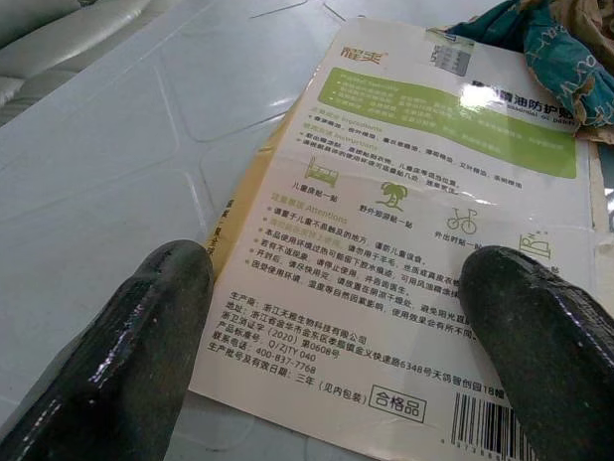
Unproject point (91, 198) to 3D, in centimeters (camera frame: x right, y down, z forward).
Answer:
(-7.9, -1.2, 15.0)

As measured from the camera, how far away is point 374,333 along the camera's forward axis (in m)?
0.10

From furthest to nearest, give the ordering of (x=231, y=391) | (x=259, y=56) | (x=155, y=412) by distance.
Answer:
(x=259, y=56) > (x=231, y=391) > (x=155, y=412)

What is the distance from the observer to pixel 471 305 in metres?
0.10

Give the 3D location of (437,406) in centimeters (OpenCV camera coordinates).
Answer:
(3.0, 4.1, 9.2)

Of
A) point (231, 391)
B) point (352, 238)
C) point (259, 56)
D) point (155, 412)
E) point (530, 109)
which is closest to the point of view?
point (155, 412)

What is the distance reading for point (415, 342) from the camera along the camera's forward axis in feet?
0.33

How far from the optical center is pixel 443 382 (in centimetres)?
9.5

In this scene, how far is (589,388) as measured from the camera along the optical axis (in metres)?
0.06

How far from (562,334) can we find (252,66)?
0.19 metres

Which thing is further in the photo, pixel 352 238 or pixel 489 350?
pixel 352 238

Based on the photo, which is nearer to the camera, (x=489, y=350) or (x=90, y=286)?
(x=489, y=350)

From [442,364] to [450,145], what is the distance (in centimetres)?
7.5

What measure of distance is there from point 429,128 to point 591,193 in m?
0.06

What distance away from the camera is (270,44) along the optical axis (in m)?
0.23

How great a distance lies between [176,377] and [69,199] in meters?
0.11

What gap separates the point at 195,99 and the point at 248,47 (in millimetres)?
58

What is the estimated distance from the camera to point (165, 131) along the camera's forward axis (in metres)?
0.18

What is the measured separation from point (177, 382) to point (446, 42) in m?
0.17

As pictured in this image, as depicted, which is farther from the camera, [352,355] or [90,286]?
[90,286]

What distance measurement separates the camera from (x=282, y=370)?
0.317ft

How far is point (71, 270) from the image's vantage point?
0.12 meters

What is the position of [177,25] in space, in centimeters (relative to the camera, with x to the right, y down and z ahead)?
(-8.3, -13.1, 25.8)
